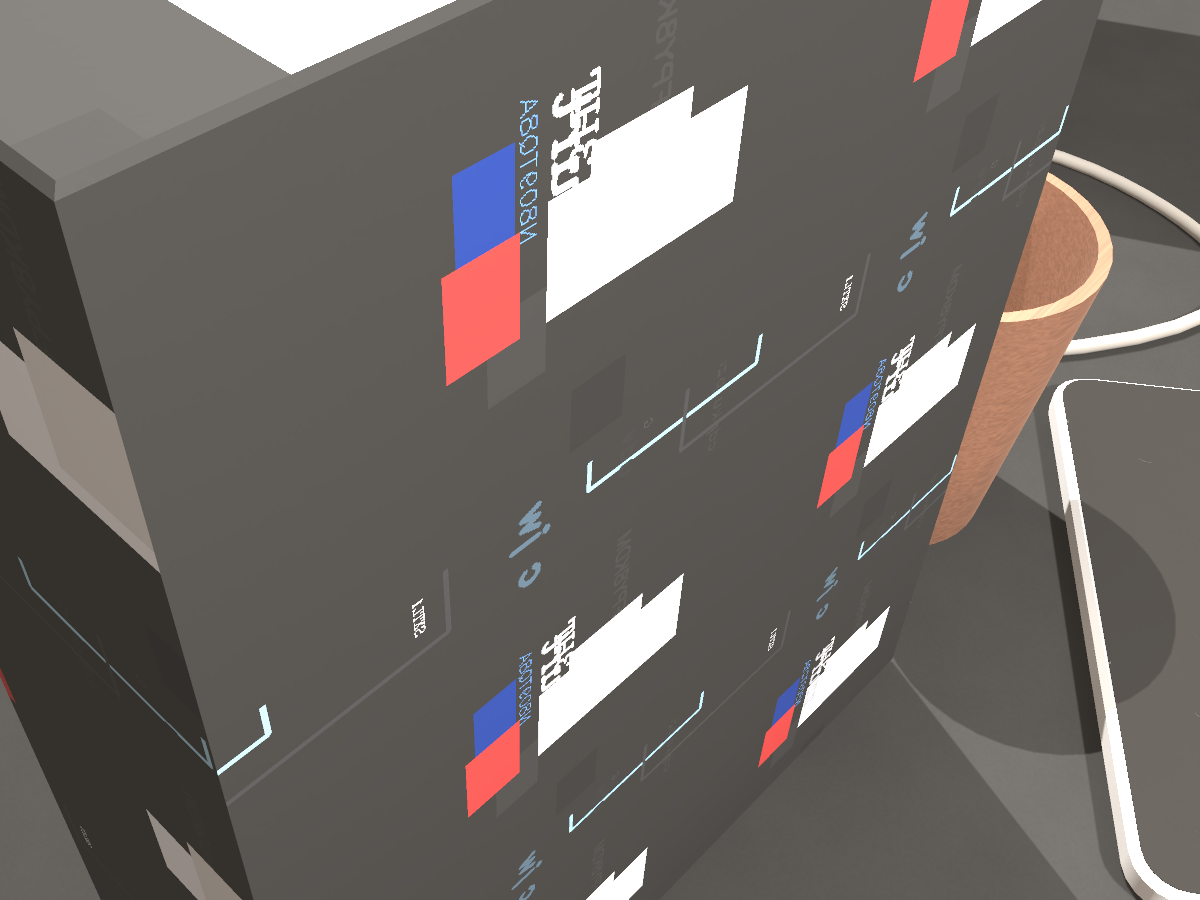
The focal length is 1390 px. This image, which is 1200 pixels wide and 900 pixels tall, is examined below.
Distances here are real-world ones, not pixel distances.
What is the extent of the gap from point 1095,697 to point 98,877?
0.695ft

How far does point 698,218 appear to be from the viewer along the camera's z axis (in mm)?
148

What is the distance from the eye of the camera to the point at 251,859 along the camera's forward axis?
0.15 metres

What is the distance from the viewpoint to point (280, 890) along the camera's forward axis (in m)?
0.15

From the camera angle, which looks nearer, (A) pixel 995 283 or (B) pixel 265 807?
(B) pixel 265 807

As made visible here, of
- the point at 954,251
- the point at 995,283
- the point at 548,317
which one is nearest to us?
the point at 548,317

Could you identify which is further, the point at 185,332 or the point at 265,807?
the point at 265,807

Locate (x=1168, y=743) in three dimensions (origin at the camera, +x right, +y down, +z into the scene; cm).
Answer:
(12.2, 6.3, 29.8)

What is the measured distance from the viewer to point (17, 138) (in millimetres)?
90

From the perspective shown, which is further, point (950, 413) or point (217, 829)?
point (950, 413)

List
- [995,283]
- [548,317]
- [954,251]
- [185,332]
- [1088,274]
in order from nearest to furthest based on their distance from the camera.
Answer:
[185,332] → [548,317] → [954,251] → [995,283] → [1088,274]

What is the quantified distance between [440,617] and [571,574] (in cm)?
2.4

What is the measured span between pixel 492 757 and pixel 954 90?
4.14 inches

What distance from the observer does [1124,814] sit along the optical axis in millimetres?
287

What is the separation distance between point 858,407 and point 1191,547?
0.16 m

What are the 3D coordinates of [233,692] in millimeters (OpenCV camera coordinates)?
(-34, 22, 129)

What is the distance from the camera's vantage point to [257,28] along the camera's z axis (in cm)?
10.1

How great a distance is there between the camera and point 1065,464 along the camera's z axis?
14.12 inches

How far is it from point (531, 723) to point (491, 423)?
60 millimetres

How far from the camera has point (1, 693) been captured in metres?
0.30

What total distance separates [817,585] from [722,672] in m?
0.03

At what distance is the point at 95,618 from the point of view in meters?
0.14

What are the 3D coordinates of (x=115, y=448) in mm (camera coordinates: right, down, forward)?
(-36, 0, 104)
